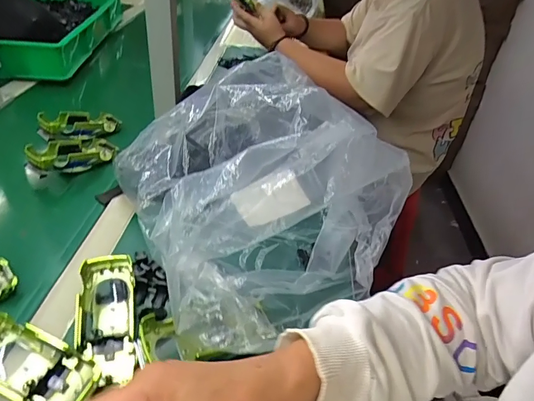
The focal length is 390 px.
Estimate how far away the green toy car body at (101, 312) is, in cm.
39.6
